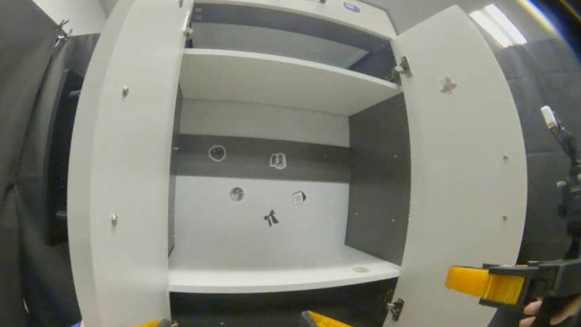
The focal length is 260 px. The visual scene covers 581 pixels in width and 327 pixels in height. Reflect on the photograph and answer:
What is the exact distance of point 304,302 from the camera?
2.143 ft

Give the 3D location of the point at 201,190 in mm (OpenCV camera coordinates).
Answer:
(-235, 78, 638)

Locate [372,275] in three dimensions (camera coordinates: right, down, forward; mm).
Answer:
(171, 235, 432)

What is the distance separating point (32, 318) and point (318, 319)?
1374 mm

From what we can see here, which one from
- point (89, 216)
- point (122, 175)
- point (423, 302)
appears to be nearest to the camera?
point (89, 216)

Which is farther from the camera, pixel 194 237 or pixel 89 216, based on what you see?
pixel 194 237

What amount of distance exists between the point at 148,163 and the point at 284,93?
1.543 feet

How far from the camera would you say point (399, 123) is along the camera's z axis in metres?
0.565

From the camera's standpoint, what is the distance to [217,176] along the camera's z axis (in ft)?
2.142

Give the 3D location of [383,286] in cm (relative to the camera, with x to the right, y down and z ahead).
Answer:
(24.7, 32.3, 52.6)

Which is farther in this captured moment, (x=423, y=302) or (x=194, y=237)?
(x=194, y=237)

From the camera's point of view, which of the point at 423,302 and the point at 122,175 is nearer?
the point at 122,175

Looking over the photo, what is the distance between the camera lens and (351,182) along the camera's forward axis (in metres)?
0.748

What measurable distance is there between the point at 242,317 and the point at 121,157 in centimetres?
60.6

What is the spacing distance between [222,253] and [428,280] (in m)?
0.522

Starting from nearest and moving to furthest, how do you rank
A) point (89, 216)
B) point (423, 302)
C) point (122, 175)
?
1. point (89, 216)
2. point (122, 175)
3. point (423, 302)

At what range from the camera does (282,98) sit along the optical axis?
2.192ft

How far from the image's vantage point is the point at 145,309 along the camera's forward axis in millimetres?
179

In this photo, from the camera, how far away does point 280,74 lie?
526 mm

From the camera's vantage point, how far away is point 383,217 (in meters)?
0.586

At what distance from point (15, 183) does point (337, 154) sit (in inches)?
50.68

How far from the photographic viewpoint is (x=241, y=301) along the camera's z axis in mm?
615

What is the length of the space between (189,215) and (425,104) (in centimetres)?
65.8
